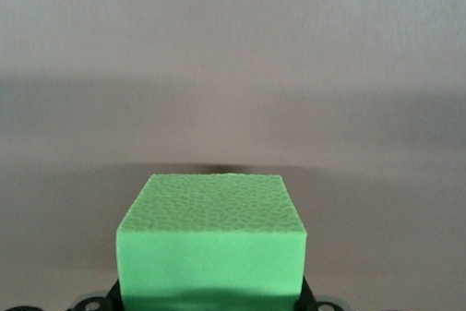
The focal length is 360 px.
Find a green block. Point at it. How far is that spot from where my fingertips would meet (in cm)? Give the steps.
Where the fingertips would meet: pixel (215, 285), depth ≈ 16.4 cm
Green block: pixel (211, 245), depth ≈ 11.0 cm
Forward = object depth - fingertip depth = 11.0 - 16.4 = -5.4 cm
Right of the fingertips ≈ 0.2 cm
Down from the fingertips ≈ -3.3 cm
Total distance = √(forward² + right² + down²) = √((-5.4)² + 0.2² + (-3.3)²) = 6.3 cm
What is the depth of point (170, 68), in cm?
18.5
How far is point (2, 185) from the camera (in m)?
0.203
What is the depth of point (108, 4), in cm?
17.7
